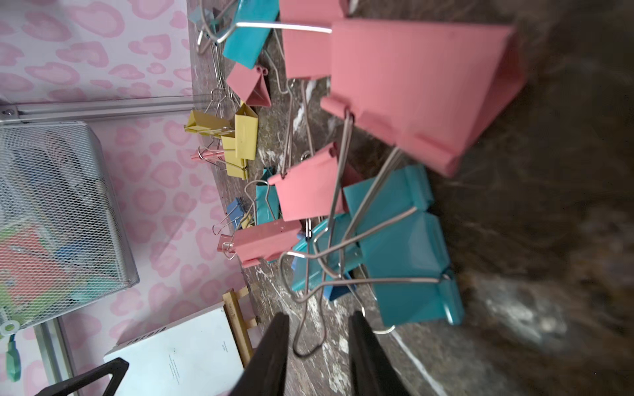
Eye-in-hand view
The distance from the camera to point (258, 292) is 18 inches.
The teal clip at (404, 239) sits 3 inches from the camera.
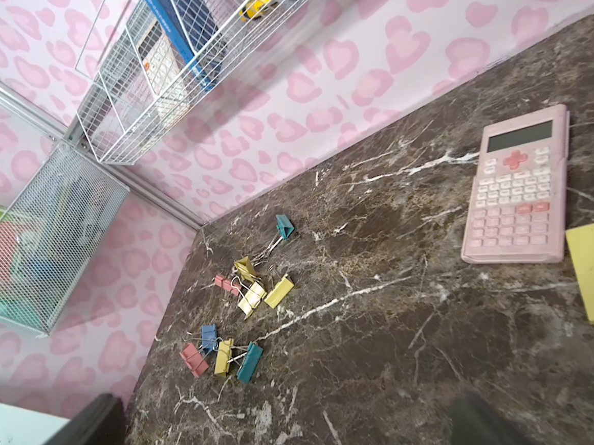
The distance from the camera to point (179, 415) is 23 inches.
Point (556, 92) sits 15 inches from the camera.
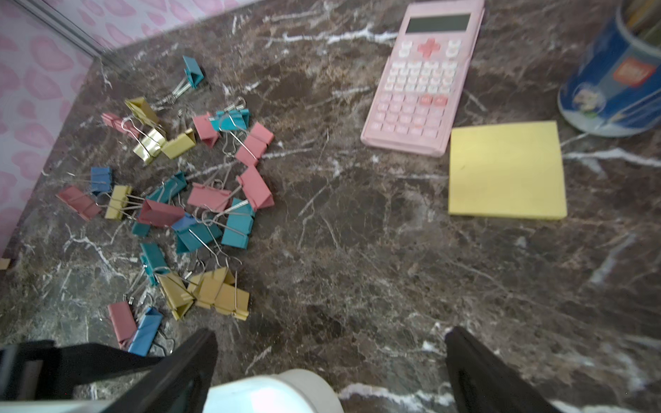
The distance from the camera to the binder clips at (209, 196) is 11 inches.
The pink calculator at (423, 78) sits 9 inches from the camera.
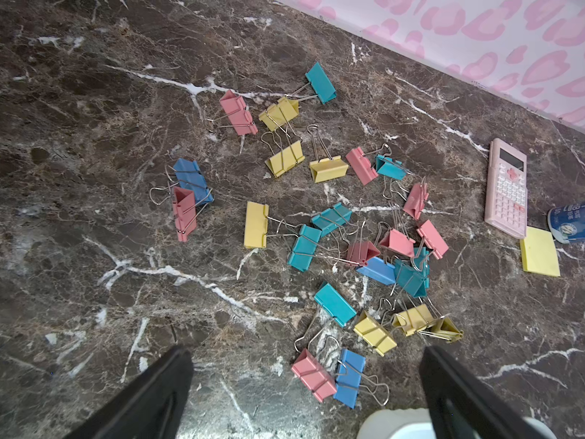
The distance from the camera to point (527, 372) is 14 inches.
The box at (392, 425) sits 11 inches from the camera.
